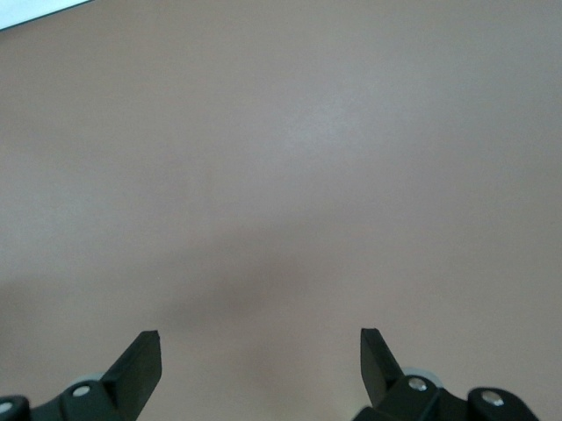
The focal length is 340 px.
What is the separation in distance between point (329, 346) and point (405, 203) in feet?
1.011

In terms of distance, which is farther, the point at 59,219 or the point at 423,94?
the point at 59,219

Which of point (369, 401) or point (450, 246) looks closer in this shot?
point (450, 246)

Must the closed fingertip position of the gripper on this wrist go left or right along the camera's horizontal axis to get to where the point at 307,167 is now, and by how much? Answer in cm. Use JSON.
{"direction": "right", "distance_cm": 5.5}

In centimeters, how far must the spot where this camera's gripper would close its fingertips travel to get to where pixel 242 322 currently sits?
52.3

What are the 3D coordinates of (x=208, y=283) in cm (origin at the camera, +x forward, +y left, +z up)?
(65.2, 14.3, -13.8)

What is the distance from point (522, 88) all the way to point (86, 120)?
780 millimetres

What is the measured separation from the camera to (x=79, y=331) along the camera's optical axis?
67.1 cm

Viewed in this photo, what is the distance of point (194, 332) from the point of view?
66.4cm

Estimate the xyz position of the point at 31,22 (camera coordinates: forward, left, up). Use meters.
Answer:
(0.602, 0.449, 0.338)

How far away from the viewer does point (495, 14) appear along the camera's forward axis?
1.877 feet

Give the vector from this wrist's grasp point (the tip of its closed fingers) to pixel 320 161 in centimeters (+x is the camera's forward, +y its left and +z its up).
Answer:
(45.3, -7.9, 15.1)

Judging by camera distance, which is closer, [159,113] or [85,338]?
[159,113]

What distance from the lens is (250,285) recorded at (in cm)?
65.0

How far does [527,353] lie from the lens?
0.646 m

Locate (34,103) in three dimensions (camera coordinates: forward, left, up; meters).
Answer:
(0.619, 0.457, 0.199)

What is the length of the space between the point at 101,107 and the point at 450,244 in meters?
0.690

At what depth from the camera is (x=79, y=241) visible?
0.649 meters

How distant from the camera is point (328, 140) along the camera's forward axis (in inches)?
24.05

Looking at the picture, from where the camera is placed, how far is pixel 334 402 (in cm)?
67.3

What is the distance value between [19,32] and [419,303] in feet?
2.895

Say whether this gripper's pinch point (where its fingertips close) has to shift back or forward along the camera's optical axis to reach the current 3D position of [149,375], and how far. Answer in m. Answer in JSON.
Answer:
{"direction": "back", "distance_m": 0.020}

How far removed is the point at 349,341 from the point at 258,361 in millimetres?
183

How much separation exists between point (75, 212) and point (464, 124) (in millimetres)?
734

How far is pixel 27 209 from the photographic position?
645mm
